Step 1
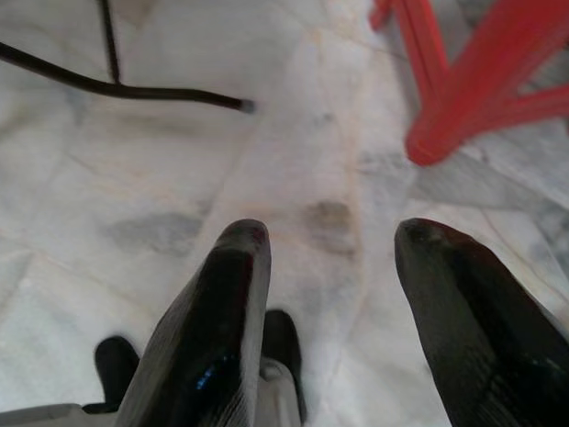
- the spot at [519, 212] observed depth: 67.2 cm
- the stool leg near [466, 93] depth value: 49.1 cm
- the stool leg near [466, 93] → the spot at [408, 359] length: 43.2 cm
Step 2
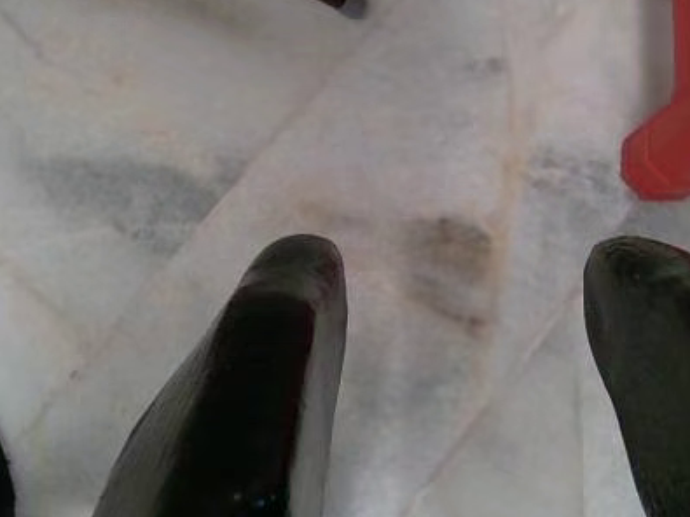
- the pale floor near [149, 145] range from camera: 70.0 cm
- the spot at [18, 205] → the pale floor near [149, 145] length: 14.0 cm
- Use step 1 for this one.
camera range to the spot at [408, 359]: 62.8 cm
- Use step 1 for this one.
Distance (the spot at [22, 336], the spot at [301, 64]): 73.8 cm
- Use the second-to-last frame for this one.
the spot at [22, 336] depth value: 67.1 cm
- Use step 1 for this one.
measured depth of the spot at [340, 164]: 69.3 cm
